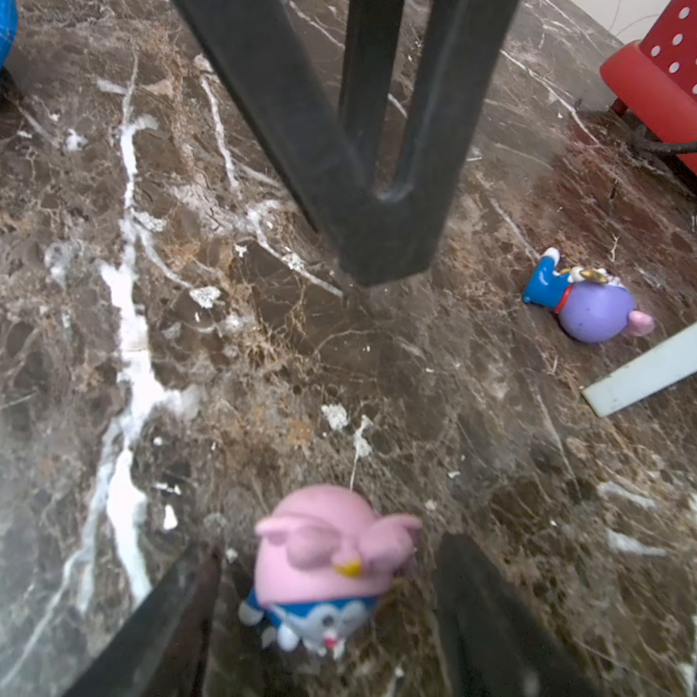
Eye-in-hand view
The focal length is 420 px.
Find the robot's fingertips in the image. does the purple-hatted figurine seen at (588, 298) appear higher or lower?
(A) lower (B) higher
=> B
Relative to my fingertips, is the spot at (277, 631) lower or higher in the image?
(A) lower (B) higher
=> A
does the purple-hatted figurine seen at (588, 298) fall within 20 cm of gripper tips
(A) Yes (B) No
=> A
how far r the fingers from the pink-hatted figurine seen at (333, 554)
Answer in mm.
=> 14 mm
